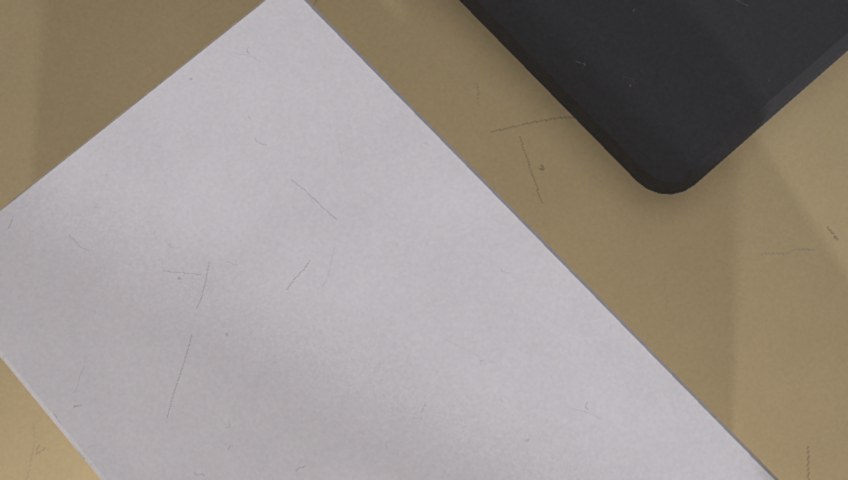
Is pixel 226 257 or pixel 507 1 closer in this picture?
pixel 226 257

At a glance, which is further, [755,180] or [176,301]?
[755,180]

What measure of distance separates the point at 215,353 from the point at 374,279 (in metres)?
0.03

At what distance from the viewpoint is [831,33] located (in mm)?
267

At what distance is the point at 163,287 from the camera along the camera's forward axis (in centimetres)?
20.7

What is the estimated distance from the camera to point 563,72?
26.4 cm

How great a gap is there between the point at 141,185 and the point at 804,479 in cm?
15.0

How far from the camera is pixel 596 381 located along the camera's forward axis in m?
0.20

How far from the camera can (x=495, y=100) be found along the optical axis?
0.28 metres

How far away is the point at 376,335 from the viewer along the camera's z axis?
0.20 m

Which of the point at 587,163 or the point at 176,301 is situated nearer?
the point at 176,301

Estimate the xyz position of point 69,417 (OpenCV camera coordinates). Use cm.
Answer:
(-6.0, 3.0, 20.0)

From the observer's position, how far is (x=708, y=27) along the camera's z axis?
0.27m

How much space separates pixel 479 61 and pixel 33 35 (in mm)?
106

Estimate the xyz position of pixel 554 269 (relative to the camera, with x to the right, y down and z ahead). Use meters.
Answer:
(0.023, 0.005, 0.208)

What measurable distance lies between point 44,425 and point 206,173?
0.258 ft

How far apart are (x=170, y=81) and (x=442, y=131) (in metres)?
0.07

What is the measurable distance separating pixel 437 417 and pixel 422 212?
0.04 meters

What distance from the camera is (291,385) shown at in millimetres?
202

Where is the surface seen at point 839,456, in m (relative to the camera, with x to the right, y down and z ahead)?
(0.088, 0.046, 0.252)

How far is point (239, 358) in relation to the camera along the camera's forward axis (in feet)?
0.67
